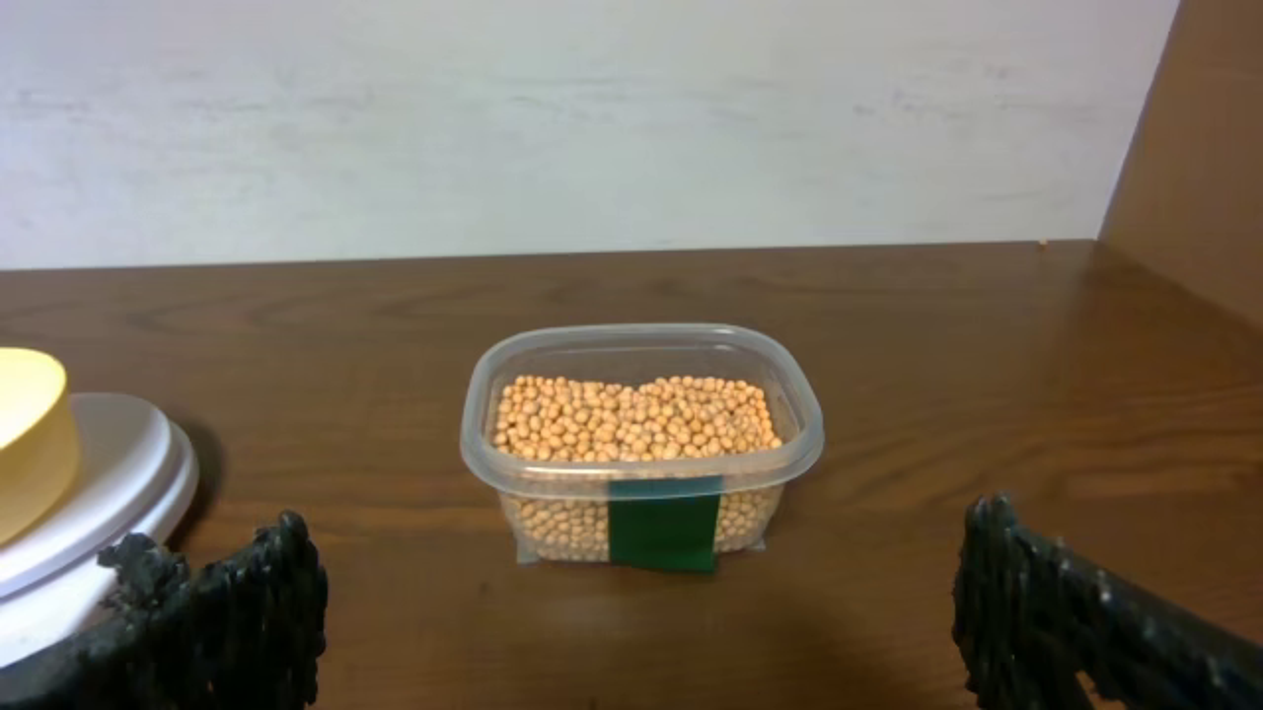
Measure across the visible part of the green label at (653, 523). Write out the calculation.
True span ≈ 4.5 cm
Edges: (610, 523), (715, 523)
Span in pixels = 715 − 610 = 105 px
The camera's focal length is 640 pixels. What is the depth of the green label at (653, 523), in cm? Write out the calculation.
Depth = focal length × true span ÷ span in pixels = 640 × 4.5 ÷ 105 = 27.4 cm
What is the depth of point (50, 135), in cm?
52.3
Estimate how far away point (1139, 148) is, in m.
0.590
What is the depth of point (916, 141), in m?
0.583
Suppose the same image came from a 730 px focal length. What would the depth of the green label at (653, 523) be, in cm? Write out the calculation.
Depth = focal length × true span ÷ span in pixels = 730 × 4.5 ÷ 105 = 31.3 cm
